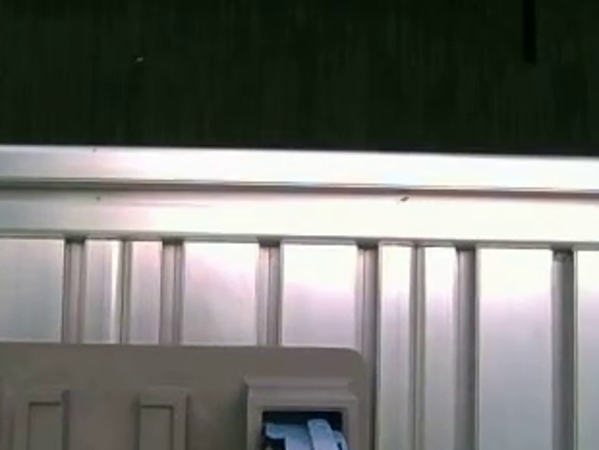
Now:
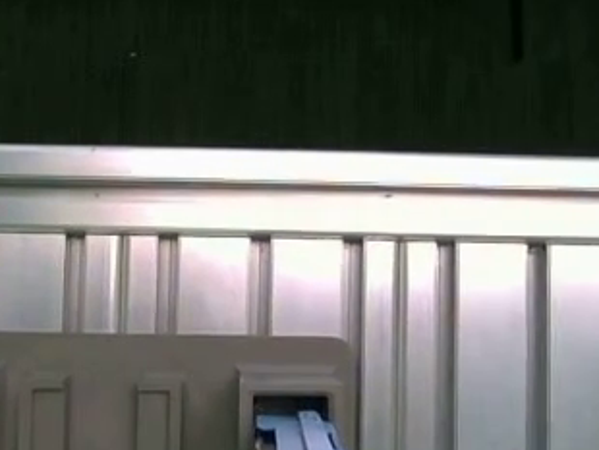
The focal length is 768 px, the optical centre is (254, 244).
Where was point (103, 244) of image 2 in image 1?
[104, 249]
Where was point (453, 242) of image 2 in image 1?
[473, 247]
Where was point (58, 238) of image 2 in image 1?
[57, 243]
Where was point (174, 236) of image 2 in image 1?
[179, 241]
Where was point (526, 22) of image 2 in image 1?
[539, 25]
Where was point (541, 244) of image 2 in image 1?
[568, 249]
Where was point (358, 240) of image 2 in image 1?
[373, 245]
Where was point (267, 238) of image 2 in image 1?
[277, 243]
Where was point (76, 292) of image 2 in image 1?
[75, 300]
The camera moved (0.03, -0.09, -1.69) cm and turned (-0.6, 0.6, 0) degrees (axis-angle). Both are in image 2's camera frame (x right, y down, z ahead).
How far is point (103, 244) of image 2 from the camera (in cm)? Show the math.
Match in image 1: (104, 249)
Lens distortion: small
Corrected for the turn = (104, 249) rotated by (0.6, -0.6, 0) degrees = (96, 241)
Parallax in x = 96 - 103 = -7 px, too small to triangulate
Estimated depth ≈ 32.2 cm
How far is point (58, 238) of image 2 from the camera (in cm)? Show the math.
Match in image 1: (57, 243)
Lens distortion: small
Corrected for the turn = (57, 243) rotated by (0.6, -0.6, 0) degrees = (48, 235)
Parallax in x = 48 - 58 = -10 px
Pixels from centre = 48 - 254 = -206 px
Depth = (focal length * move right - pixels from centre * move ahead) / parallax = (768 * 0.03 - (-206) * (-1.69)) / (-10) = (23.04 - 348.14) / (-10) = -325.1 / (-10) = 32.5 cm
